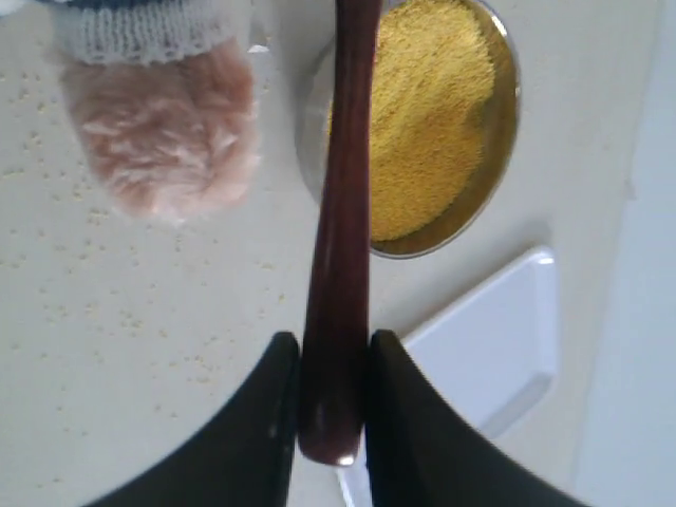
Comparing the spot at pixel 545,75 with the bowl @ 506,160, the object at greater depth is the spot at pixel 545,75.
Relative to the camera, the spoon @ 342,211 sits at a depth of 0.111 m.
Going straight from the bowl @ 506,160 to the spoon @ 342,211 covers 0.232 m.
